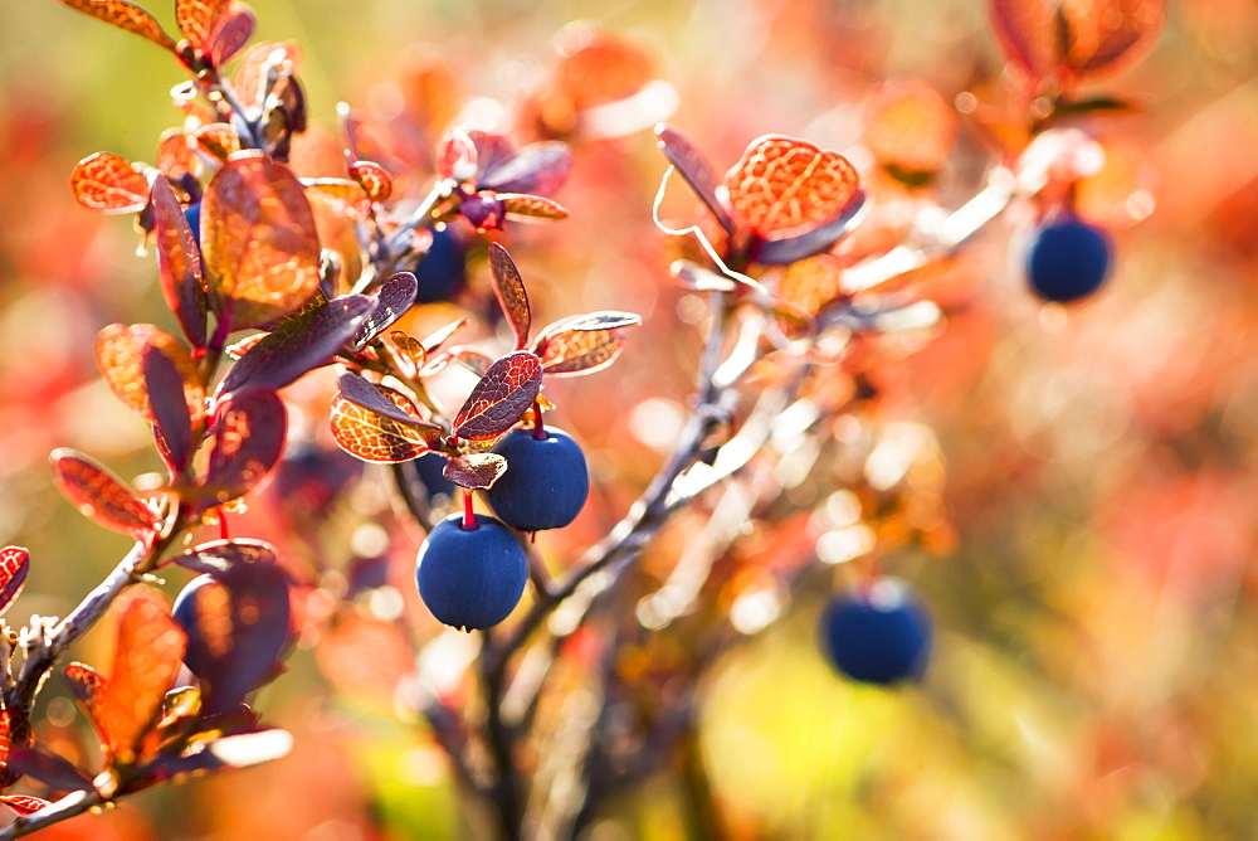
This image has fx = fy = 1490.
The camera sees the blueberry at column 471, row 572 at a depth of 12.1 cm.
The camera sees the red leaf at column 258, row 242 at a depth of 10.7 cm.
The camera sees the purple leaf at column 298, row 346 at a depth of 10.8 cm.
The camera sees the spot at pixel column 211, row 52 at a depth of 12.9 cm.
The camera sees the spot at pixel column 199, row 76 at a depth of 12.9 cm.
